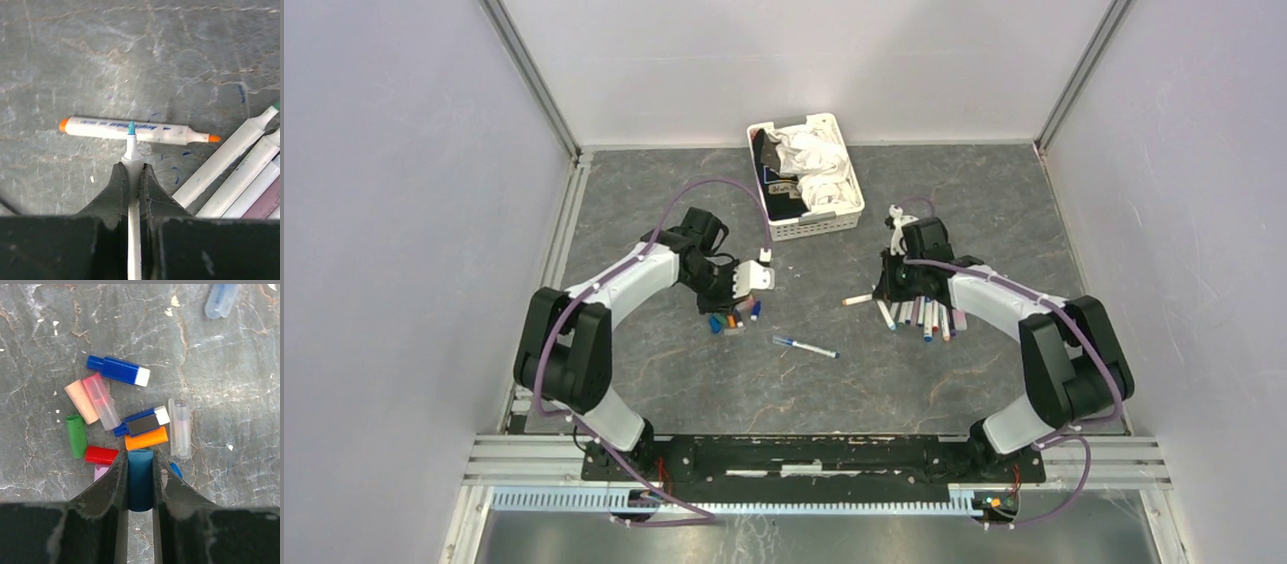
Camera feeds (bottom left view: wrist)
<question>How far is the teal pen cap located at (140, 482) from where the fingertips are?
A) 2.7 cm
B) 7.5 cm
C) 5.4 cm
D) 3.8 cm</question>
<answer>A</answer>
